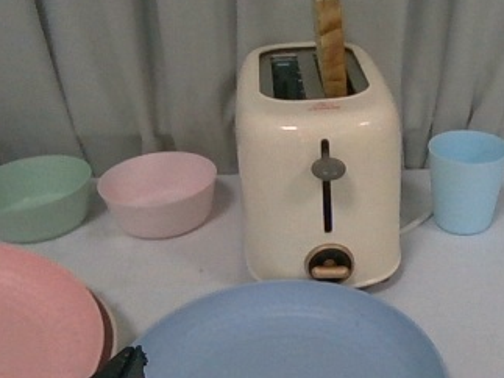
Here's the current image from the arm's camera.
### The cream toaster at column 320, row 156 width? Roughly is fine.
It's about 13 cm across.

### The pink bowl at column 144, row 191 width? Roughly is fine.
It's about 11 cm across.

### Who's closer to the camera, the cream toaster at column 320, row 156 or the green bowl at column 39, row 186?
the cream toaster

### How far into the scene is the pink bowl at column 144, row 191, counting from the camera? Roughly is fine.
67 cm from the camera.

